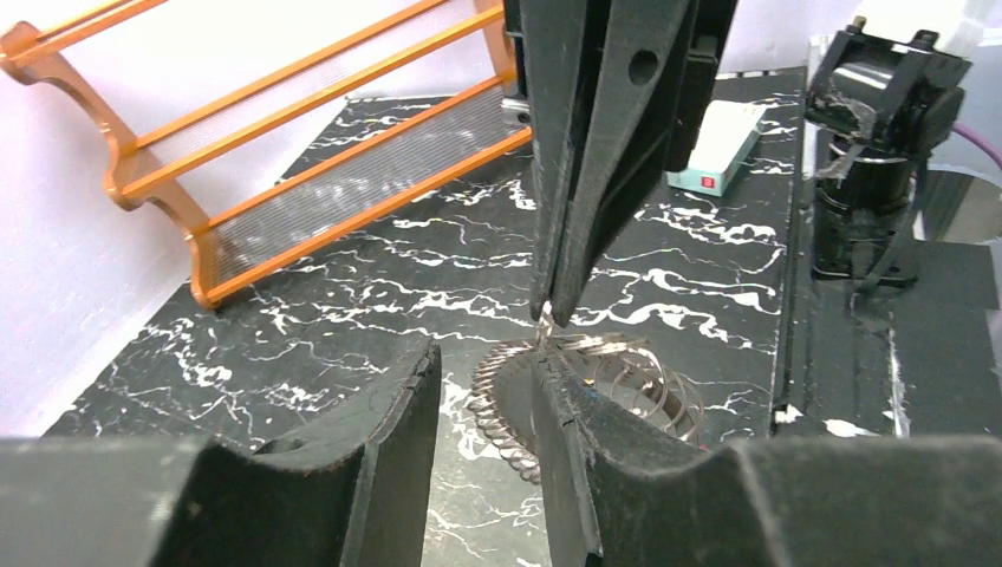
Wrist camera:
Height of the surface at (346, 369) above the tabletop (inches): 0.0
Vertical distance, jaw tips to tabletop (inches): 9.7
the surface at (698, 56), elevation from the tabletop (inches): 10.9
